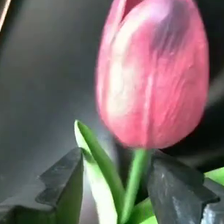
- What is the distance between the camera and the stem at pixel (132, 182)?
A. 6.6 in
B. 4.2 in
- B
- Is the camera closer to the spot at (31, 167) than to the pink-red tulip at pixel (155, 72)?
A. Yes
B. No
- B
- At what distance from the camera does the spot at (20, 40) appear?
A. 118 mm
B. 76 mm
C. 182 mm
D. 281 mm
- A
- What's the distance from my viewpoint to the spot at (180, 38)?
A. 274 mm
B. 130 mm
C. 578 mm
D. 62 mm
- D
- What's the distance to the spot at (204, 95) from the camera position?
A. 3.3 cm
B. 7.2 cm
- B
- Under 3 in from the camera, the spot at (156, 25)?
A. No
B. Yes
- B
